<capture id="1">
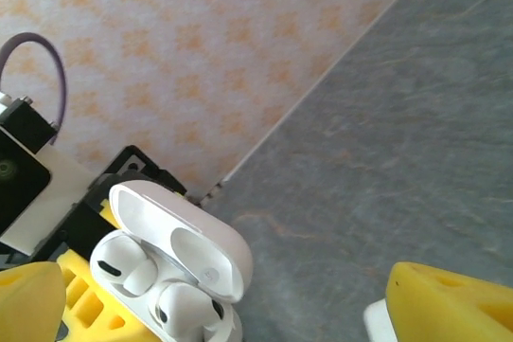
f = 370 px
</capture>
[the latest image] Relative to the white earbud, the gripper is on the right.
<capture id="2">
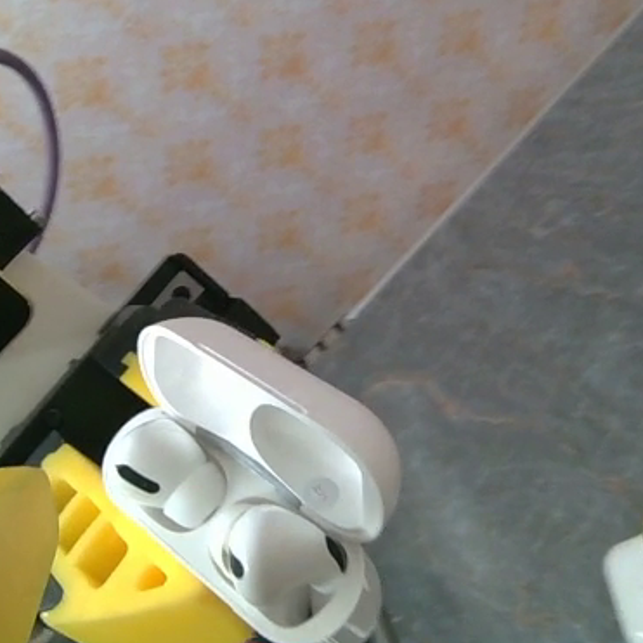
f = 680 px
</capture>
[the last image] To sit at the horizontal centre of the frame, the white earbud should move right.
